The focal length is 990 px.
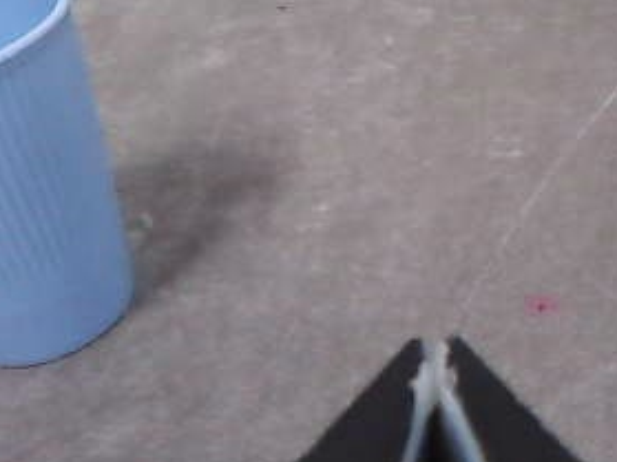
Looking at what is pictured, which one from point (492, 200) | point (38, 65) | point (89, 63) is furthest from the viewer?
point (89, 63)

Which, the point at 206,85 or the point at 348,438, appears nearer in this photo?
the point at 348,438

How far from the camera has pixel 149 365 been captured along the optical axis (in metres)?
0.32

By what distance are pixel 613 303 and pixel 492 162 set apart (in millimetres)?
89

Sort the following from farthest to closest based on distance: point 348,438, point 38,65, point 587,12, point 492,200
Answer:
point 587,12, point 492,200, point 38,65, point 348,438

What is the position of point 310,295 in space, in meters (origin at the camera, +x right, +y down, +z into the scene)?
(0.001, 0.021, 0.332)

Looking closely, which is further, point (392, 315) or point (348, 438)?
point (392, 315)

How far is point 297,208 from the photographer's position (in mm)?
372

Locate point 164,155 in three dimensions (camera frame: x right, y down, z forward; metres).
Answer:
(-0.059, -0.031, 0.421)

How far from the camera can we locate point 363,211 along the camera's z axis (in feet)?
1.19

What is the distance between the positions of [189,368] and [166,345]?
0.048 ft

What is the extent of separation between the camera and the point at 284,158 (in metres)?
0.40

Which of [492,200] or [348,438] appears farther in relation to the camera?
[492,200]

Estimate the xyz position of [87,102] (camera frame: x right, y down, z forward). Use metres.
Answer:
(-0.064, -0.038, 0.300)

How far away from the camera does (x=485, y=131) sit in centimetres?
38.6

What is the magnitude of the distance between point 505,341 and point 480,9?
22.2 cm

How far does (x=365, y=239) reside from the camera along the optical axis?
1.146 feet

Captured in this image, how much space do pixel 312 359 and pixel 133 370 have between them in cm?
5.7

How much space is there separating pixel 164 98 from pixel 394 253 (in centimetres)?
16.6

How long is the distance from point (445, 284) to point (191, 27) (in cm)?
24.8

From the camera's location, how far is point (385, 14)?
48.5 centimetres

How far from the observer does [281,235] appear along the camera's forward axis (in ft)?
1.19

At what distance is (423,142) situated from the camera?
389 millimetres
